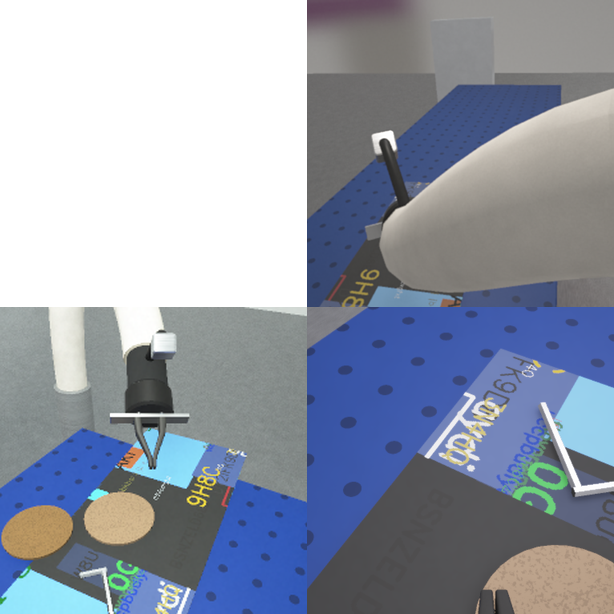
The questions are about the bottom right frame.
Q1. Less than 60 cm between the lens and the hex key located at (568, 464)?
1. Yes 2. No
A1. 1.

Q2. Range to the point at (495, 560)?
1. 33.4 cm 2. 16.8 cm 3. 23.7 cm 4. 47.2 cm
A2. 3.

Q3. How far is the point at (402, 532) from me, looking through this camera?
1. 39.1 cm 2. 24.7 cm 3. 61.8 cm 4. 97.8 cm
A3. 2.

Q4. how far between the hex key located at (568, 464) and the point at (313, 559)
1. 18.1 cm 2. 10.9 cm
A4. 1.

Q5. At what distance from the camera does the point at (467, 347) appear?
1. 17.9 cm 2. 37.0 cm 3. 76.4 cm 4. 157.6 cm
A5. 2.

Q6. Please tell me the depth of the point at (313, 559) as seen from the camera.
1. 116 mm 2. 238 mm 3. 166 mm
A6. 2.

